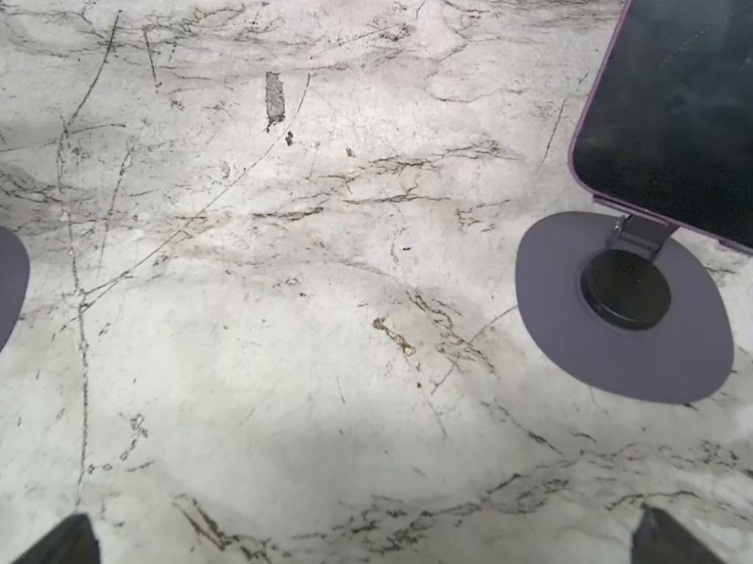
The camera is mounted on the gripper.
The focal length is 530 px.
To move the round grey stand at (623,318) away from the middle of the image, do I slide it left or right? right
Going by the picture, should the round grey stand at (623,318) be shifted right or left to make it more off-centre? right
